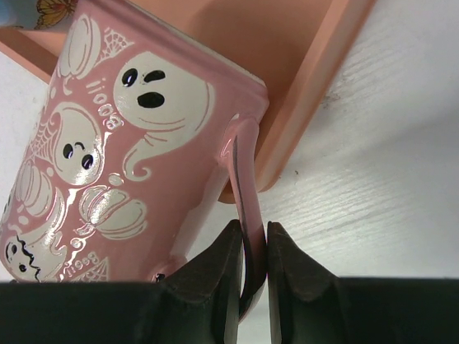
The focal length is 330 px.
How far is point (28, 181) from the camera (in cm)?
12.3
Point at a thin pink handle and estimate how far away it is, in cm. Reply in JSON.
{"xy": [238, 151], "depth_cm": 12.4}
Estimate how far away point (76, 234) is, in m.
0.12
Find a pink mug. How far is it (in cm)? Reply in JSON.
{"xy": [150, 118], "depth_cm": 11.0}
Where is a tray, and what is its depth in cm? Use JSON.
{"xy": [292, 38], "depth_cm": 17.4}
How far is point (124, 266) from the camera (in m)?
0.13
